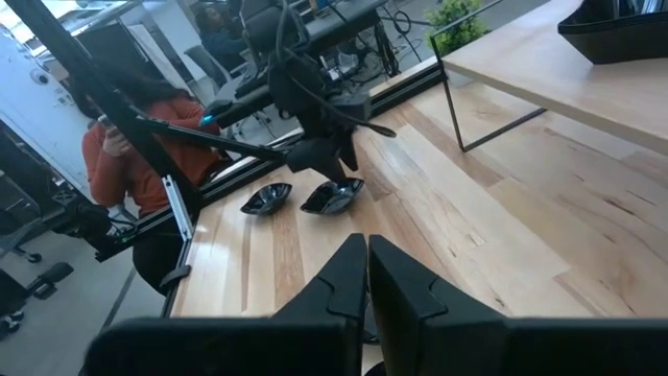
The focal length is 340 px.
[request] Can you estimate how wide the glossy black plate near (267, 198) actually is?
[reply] Looks like 3.3 inches.
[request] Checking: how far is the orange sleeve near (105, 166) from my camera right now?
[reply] The camera is 40.7 inches from the orange sleeve near (105, 166).
